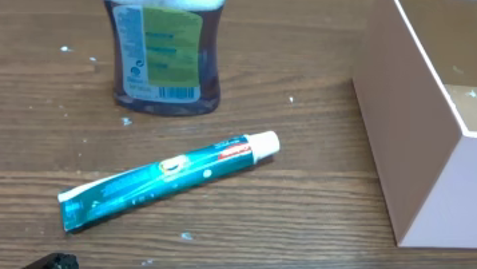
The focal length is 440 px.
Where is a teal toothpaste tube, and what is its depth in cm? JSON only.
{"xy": [169, 181], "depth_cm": 27.8}
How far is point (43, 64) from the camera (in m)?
0.37
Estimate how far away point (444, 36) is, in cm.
38.6
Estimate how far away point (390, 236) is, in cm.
28.6
